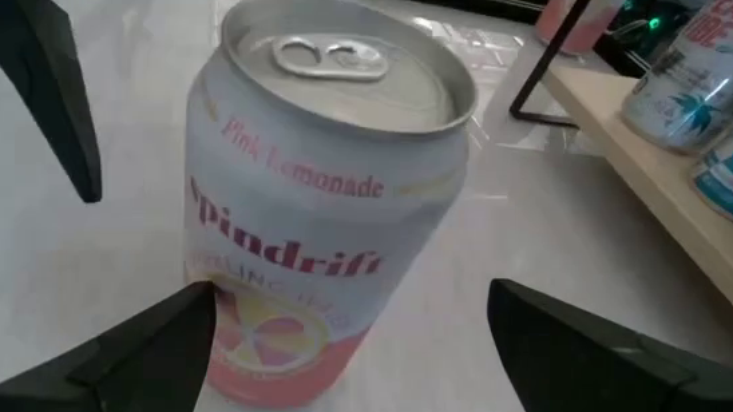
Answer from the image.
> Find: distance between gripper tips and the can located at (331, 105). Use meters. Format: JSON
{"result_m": 0.052}
